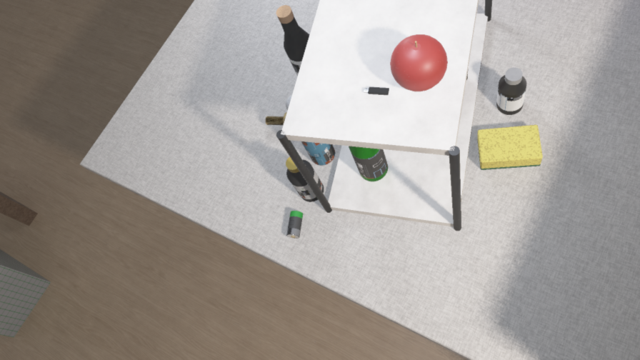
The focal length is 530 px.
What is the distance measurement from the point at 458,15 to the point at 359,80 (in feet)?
0.585

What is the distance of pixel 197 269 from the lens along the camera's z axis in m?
2.137

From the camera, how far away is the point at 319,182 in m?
1.044

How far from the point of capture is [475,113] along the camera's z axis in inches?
41.84

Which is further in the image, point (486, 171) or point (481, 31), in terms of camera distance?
point (481, 31)

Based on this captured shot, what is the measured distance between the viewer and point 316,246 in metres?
1.030

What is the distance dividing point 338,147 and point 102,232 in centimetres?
160.5

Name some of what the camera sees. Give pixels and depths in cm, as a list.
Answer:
- plug (376, 91): 76.3 cm
- sponge (509, 147): 97.7 cm
- battery (294, 224): 103.2 cm
- bottle (511, 91): 97.7 cm

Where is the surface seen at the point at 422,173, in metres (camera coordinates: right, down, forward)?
(0.199, -0.013, 1.020)

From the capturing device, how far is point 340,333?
1.891 m

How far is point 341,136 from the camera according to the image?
754 mm

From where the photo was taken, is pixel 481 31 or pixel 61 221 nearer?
pixel 481 31

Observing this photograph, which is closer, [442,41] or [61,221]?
[442,41]

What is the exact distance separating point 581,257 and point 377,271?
35.1 centimetres

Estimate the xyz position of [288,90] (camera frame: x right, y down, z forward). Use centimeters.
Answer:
(-7.3, -20.5, 120.3)

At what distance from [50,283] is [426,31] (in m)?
2.110

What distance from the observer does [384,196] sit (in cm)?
101.9

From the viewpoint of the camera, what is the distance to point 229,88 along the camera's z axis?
1249 mm
